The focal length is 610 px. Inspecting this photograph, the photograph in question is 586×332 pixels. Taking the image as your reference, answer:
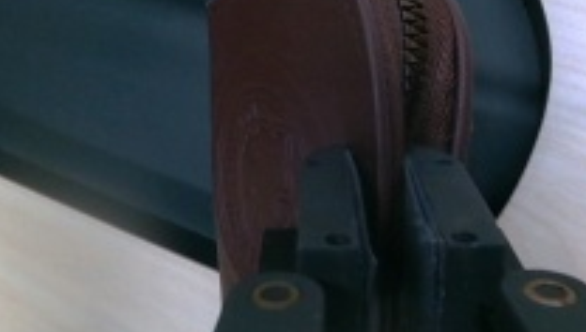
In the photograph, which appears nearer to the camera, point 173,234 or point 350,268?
point 350,268

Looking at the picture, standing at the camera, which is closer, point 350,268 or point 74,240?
point 350,268

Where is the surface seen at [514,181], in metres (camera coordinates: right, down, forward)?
(0.078, 0.005, 0.212)

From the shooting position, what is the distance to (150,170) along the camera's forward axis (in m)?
0.262

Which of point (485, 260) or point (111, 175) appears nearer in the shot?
point (485, 260)

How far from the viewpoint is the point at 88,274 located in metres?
0.275

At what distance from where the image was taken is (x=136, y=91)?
0.263 metres

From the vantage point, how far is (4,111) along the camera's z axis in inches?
11.37

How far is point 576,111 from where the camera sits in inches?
8.11

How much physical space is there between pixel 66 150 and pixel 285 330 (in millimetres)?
235

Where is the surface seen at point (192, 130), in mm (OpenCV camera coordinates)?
(-41, -15, 254)

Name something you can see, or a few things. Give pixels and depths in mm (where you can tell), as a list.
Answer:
- oval tray [7, 35]: 286 mm
- pouch [302, 88]

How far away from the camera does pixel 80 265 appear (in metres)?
0.276

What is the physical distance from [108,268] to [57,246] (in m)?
0.028

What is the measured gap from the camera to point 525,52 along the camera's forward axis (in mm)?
208

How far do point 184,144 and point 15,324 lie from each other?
0.400 ft

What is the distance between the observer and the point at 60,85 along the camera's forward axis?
0.277m

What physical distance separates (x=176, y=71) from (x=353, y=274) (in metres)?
0.194
